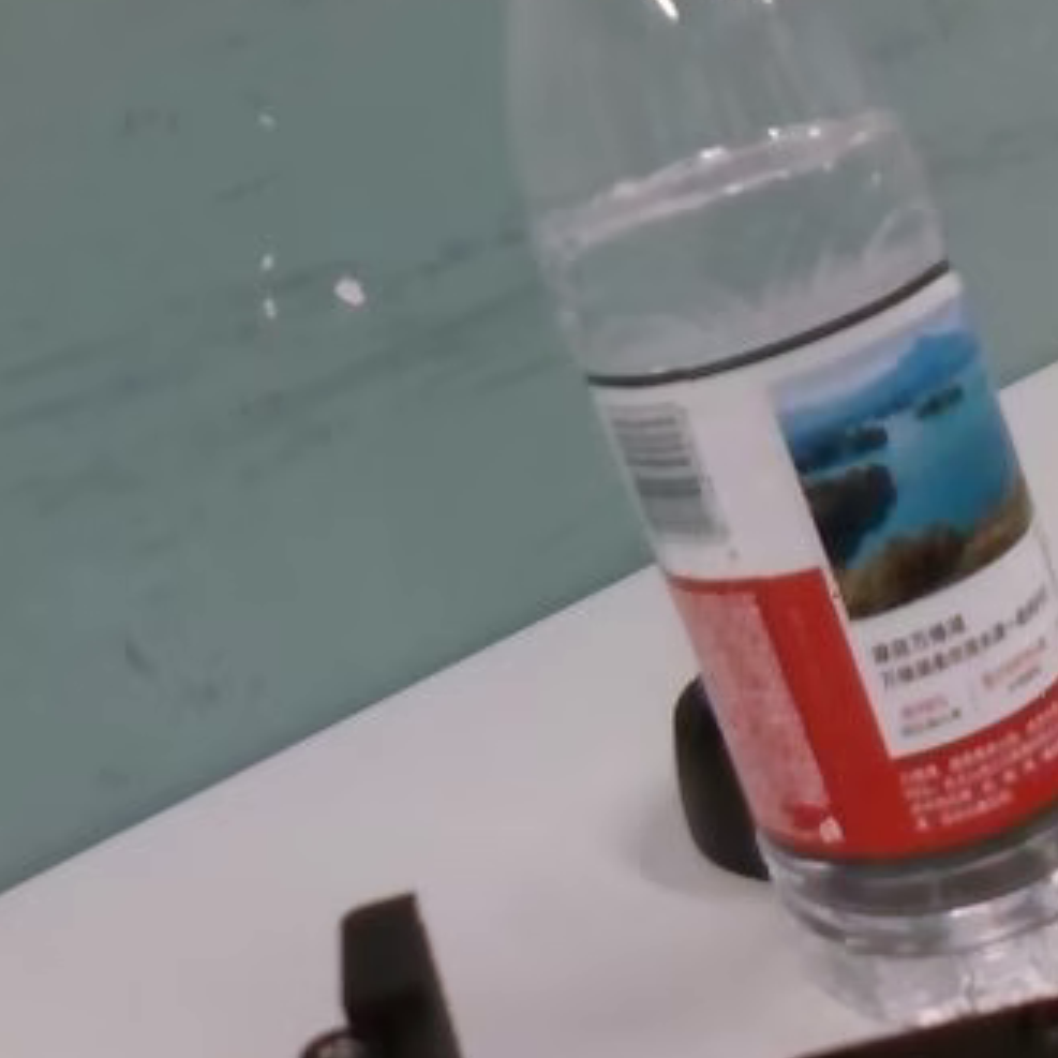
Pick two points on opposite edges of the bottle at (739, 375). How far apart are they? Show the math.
Actual span ≈ 6.0 cm
Edge pixels: (604, 422), (960, 299)
Span in pixels = sqrt((960 - 604)^2 + (422 - 299)^2) = 377 px
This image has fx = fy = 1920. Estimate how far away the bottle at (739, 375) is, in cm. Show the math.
Distance = focal length * actual span / span in pixels = 1920 * 6.0 / 377 = 30.6 cm
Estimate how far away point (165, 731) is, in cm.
59.3
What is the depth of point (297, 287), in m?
0.596
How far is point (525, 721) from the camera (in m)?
0.552
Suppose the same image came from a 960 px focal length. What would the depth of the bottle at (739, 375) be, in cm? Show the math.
Distance = focal length * actual span / span in pixels = 960 * 6.0 / 377 = 15.3 cm
